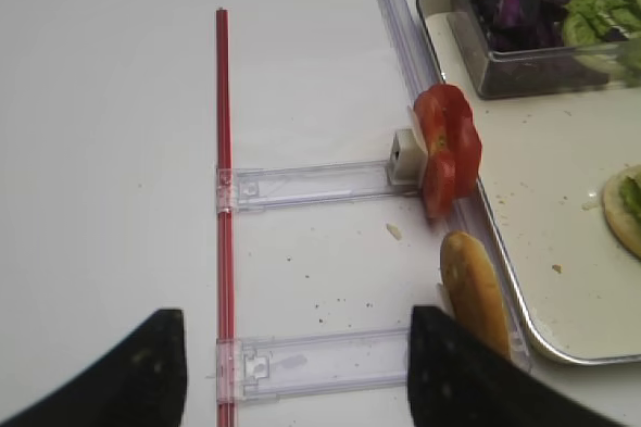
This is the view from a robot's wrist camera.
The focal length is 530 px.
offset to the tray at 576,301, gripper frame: 184 mm to the right, 105 mm down and 201 mm forward.
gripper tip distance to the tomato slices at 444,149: 264 mm.
